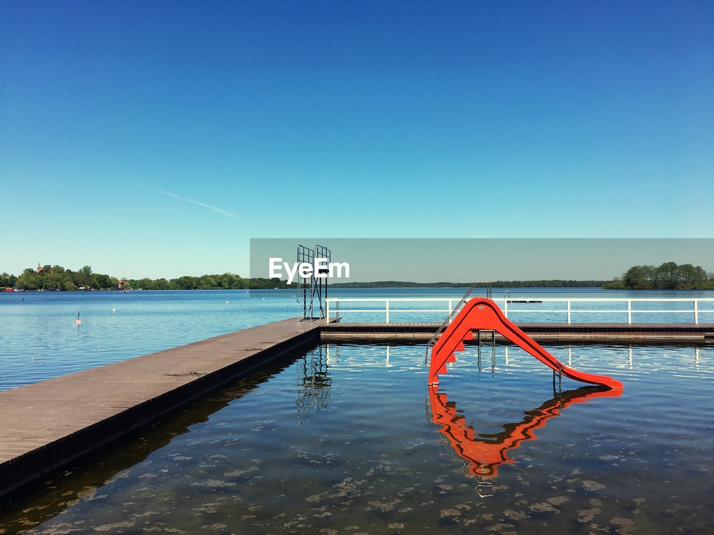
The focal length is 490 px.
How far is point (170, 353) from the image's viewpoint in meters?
14.0

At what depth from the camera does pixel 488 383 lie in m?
11.5

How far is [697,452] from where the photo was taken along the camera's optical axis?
21.4 ft

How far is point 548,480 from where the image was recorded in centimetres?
561

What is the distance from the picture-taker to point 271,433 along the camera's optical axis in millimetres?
7586

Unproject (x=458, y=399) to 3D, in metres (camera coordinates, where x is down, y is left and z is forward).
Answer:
(2.65, -2.03, 9.84)

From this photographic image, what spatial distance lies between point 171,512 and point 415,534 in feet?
7.74

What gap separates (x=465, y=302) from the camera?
1141cm

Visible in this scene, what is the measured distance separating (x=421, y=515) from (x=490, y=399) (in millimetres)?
5512

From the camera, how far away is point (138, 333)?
29297 mm

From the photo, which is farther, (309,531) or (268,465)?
(268,465)

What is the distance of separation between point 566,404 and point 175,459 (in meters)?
7.09

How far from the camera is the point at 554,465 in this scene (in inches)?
239

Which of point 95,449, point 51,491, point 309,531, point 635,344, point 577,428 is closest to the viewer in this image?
point 309,531

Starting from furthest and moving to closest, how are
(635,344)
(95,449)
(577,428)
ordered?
(635,344)
(577,428)
(95,449)

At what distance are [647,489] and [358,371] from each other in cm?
877

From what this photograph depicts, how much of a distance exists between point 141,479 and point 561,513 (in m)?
4.58

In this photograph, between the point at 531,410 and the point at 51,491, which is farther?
the point at 531,410

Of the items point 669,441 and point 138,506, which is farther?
point 669,441

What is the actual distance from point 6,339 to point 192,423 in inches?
931

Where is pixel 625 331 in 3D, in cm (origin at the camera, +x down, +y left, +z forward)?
(253, -1052, 1931)

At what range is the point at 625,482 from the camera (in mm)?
5523

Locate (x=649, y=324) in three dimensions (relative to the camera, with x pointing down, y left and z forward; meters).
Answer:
(2.32, -11.87, 20.00)
